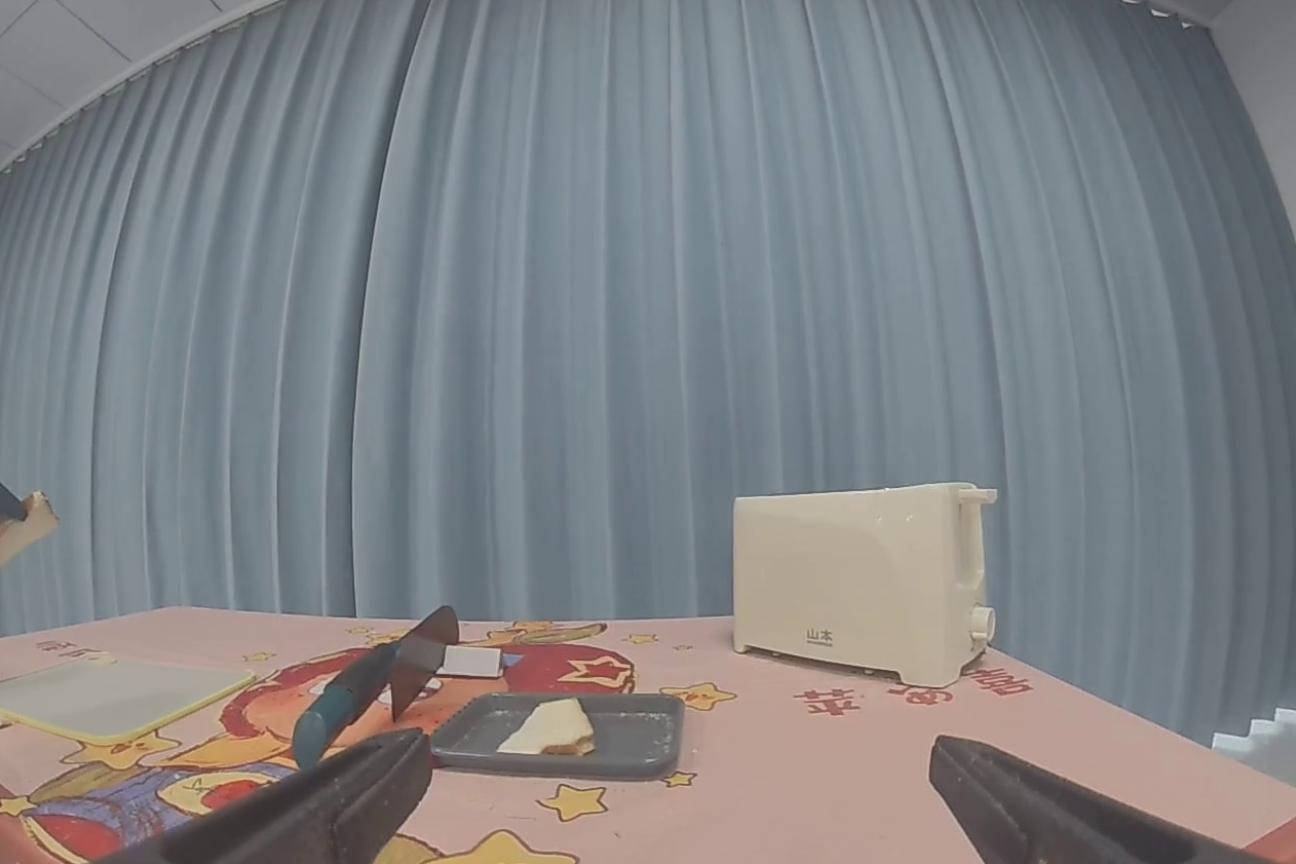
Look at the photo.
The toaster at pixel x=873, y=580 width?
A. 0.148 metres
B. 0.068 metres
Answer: A. 0.148 metres
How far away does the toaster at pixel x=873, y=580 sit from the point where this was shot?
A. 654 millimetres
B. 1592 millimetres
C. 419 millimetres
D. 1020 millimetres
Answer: C. 419 millimetres
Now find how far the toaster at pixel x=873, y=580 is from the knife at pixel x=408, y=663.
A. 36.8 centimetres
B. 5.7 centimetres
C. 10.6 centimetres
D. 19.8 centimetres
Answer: A. 36.8 centimetres
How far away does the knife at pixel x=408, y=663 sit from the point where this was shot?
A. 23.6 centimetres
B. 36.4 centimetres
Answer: B. 36.4 centimetres
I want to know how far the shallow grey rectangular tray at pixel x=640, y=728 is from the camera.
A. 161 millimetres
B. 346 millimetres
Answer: B. 346 millimetres
